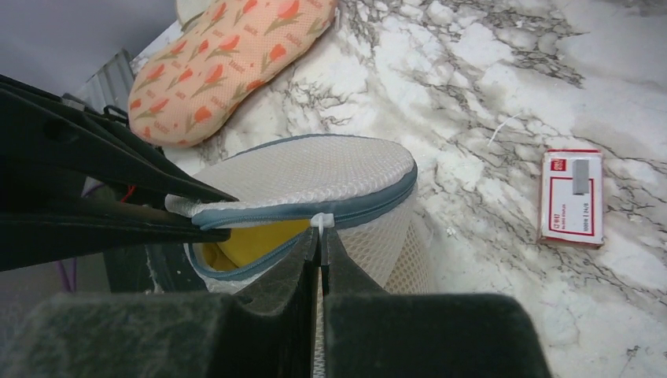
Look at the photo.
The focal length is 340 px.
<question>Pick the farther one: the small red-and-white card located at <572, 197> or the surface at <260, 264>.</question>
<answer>The small red-and-white card located at <572, 197>.</answer>
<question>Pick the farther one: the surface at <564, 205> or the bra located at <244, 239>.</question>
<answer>The surface at <564, 205>.</answer>
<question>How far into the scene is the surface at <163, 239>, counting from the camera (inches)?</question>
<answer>About 5.8 inches.</answer>
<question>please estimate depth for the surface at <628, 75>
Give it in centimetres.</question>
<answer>About 27.1 centimetres.</answer>
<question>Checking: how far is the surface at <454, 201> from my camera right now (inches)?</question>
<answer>About 11.3 inches.</answer>
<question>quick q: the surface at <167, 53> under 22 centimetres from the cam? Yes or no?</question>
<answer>No.</answer>
